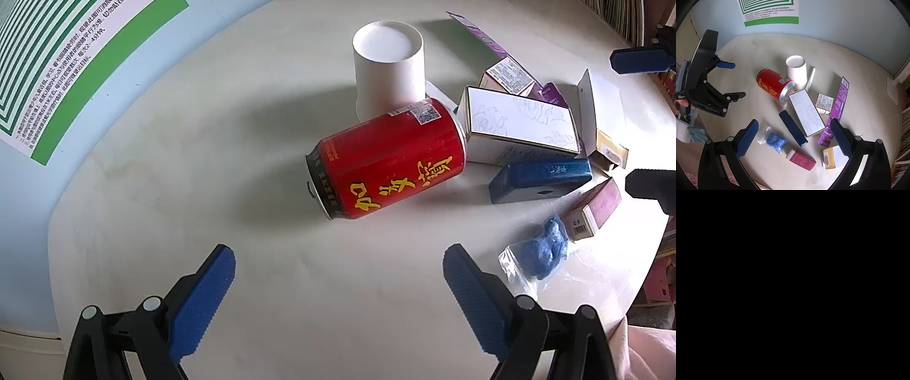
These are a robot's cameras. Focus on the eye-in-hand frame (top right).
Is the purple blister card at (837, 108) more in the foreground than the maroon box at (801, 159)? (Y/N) N
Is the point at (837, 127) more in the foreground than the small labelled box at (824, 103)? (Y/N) Y
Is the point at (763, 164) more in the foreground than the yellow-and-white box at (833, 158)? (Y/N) N
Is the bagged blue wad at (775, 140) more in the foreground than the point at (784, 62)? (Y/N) Y
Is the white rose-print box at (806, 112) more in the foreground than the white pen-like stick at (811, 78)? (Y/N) Y
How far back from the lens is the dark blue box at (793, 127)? 18.3 cm
